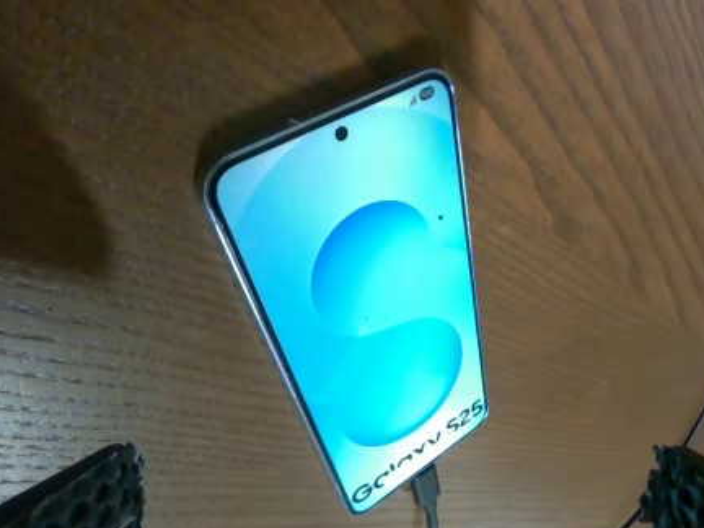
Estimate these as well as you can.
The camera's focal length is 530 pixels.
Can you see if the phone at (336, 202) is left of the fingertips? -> Yep
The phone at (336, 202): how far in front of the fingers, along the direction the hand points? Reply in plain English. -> Around 58 millimeters forward.
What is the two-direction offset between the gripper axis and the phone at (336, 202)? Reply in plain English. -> It's 12 millimeters left and 34 millimeters up.
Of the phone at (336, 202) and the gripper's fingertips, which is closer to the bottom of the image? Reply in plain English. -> The gripper's fingertips are closer to the bottom edge than the phone at (336, 202).
